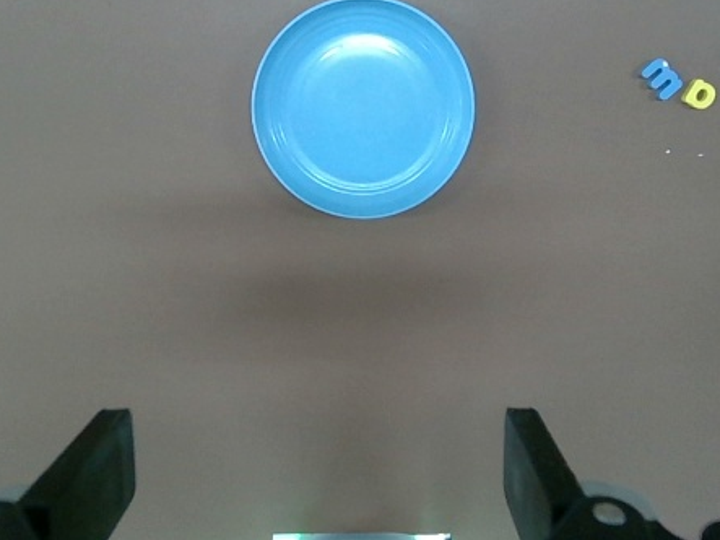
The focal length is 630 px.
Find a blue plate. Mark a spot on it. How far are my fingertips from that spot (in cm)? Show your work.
Where the fingertips would meet: at (321, 422), depth ≈ 16.4 cm
Blue plate: at (361, 96), depth ≈ 57.6 cm
Forward = object depth - fingertip depth = 57.6 - 16.4 = 41.2 cm
Right of the fingertips ≈ 1.1 cm
Down from the fingertips ≈ -14.2 cm
Straight-line distance = √(forward² + right² + down²) = √(41.2² + 1.1² + (-14.2)²) = 43.6 cm
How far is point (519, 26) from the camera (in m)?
0.572
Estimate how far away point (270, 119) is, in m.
0.571
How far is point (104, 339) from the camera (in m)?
0.628
